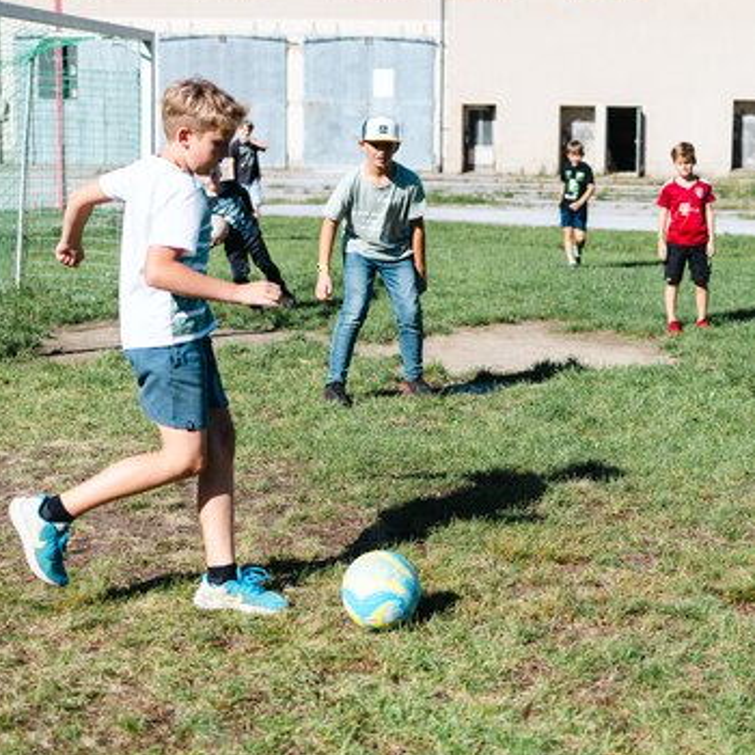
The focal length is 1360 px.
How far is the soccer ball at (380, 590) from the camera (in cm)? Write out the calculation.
Opposite edges: (340, 590), (421, 590)
Real span ≈ 26.4 cm
Span in the image = 421 − 340 = 81 px
Distance from the camera = focal length × real span ÷ span in the image = 1360 × 26.4 ÷ 81 = 443.3 cm
